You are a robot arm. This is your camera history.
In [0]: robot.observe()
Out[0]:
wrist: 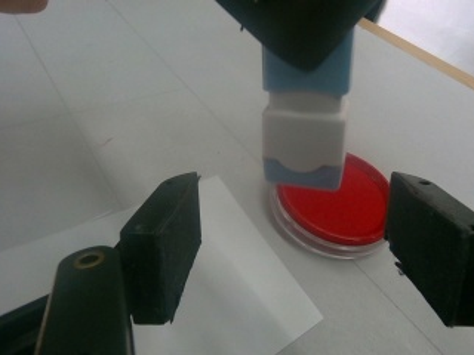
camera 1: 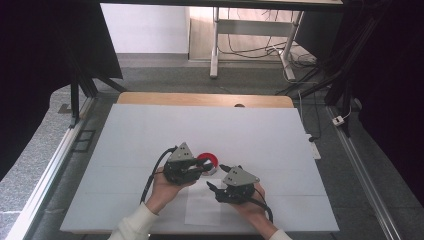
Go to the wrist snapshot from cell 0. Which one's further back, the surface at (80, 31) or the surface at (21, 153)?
surface at (80, 31)
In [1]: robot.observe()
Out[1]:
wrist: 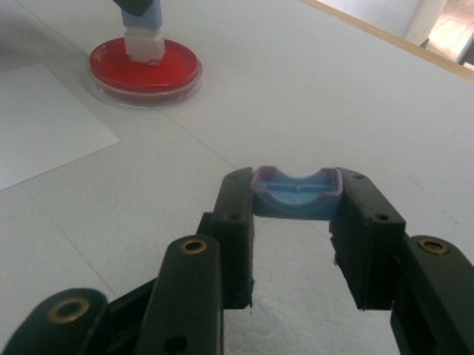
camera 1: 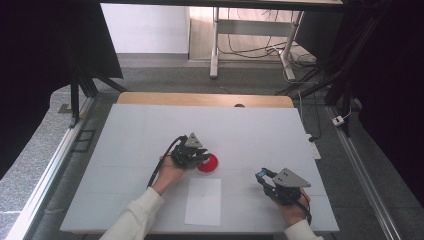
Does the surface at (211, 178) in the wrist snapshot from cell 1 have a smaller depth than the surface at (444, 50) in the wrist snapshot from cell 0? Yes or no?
Yes.
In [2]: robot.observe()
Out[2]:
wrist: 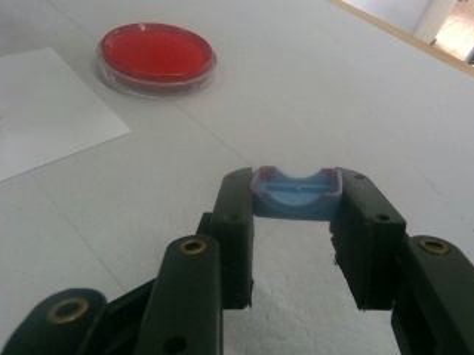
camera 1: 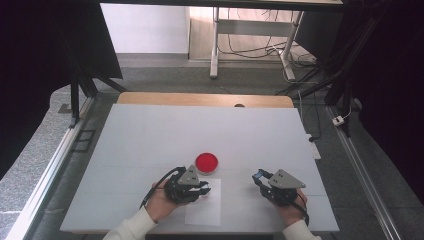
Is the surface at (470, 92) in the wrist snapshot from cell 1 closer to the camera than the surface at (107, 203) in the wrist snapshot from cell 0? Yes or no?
No.
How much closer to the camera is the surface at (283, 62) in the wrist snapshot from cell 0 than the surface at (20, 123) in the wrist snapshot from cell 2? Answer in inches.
4.2
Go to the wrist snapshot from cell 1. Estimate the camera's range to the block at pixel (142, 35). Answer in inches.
8.8
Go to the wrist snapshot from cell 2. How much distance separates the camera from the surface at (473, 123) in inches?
10.3
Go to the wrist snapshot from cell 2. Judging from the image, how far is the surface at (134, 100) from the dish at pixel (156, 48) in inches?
2.0
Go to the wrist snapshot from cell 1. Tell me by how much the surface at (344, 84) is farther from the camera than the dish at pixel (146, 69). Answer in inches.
1.8
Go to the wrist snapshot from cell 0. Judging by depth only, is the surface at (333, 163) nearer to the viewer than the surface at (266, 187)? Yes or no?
Yes.
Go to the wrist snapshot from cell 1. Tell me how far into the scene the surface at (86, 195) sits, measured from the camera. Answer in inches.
6.7
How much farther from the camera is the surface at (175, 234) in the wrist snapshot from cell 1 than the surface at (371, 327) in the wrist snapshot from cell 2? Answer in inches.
1.0
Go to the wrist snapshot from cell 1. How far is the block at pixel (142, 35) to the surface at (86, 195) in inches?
4.7
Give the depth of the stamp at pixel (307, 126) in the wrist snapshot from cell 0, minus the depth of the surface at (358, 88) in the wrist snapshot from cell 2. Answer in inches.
-7.3
